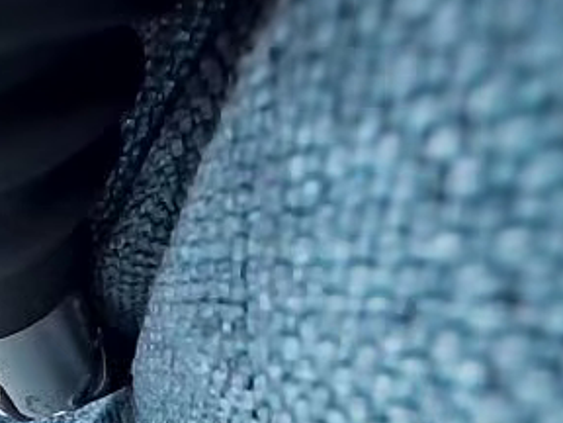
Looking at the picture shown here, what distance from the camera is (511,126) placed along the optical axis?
0.034 metres

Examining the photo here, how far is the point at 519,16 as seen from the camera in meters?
0.034

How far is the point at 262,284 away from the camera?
42 mm

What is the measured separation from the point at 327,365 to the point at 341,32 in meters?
0.021

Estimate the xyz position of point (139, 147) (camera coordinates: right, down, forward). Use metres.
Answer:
(-0.014, -0.006, 0.059)

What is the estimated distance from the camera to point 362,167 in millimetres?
38

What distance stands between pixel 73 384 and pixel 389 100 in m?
0.060

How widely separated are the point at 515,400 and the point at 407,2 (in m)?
0.023

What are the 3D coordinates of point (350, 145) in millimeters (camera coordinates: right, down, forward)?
(4, -4, 38)

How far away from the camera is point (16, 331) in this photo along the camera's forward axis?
2.62 inches

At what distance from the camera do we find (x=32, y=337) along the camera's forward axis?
6.8 centimetres

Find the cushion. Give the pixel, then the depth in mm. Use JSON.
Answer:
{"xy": [542, 302], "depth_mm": 33}

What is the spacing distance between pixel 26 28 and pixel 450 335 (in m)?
0.033

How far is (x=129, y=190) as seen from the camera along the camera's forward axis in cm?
6.2

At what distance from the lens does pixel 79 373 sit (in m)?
0.075
